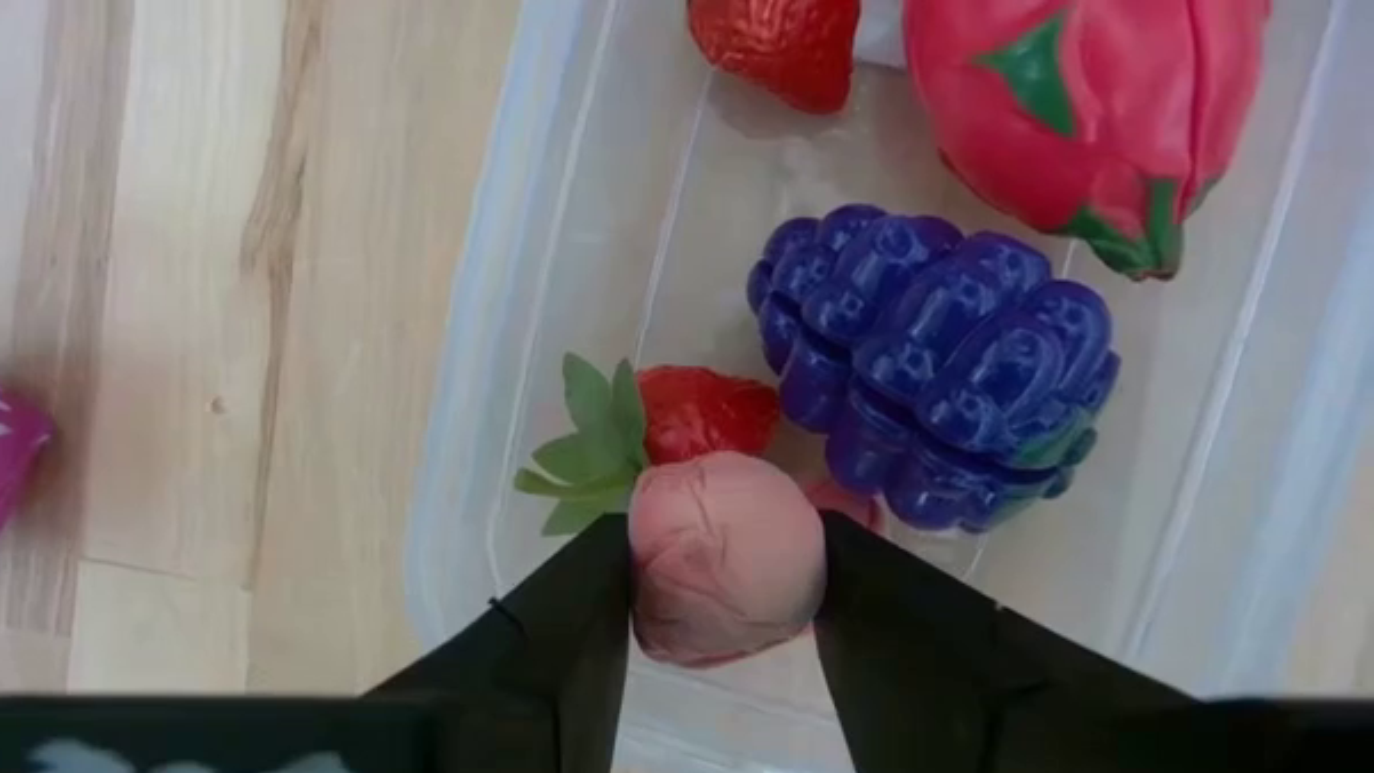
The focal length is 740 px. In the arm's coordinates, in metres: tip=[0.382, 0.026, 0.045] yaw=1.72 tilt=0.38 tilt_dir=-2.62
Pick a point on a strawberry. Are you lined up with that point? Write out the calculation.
Strawberry: pixel (776, 42)
Spot straight below the gripper: (714, 540)
Gap right in the image ≈ 0.009 m
Gap up in the image ≈ 0.084 m
Image right, in the arm's axes = (cos(yaw), sin(yaw)) = (cos(1.72), sin(1.72)) = (-0.149, 0.989)
Image up, in the arm's axes = (-sin(yaw), cos(yaw)) = (-0.989, -0.149)
Move = gap right × image right + gap up × image up = 0.009 × (-0.149, 0.989) + 0.084 × (-0.989, -0.149) = (-0.084, -0.004) m
New position = tip + move = (0.382, 0.026) + (-0.084, -0.004) = (0.298, 0.022) m
Length of the move = √((-0.084)² + (-0.004)²) = 0.084 m
Lined up (within 0.02 m)? 0.084 ≥ 0.02, so no
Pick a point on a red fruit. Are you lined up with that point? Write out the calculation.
Red fruit: pixel (712, 410)
Spot straight below the gripper: (714, 540)
Gap right in the image ≈ -0.002 m
Gap up in the image ≈ 0.020 m
Image right, in the arm's axes = (cos(yaw), sin(yaw)) = (cos(1.72), sin(1.72)) = (-0.149, 0.989)
Image up, in the arm's axes = (-sin(yaw), cos(yaw)) = (-0.989, -0.149)
Move = gap right × image right + gap up × image up = -0.002 × (-0.149, 0.989) + 0.020 × (-0.989, -0.149) = (-0.019, -0.005) m
New position = tip + move = (0.382, 0.026) + (-0.019, -0.005) = (0.363, 0.021) m
Length of the move = √((-0.019)² + (-0.005)²) = 0.01965 m
Lined up (within 0.02 m)? 0.01965 < 0.02, so yes
